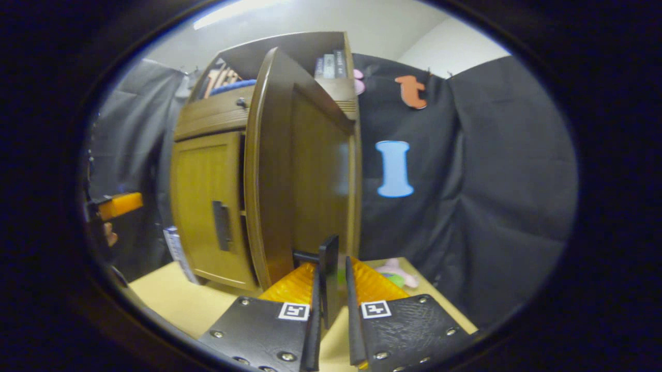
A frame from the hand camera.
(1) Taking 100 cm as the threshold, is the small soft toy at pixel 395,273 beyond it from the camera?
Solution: No
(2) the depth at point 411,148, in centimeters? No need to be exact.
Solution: Approx. 66 cm
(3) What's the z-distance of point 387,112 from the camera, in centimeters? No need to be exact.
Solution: Approx. 67 cm
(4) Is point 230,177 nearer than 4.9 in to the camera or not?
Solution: No
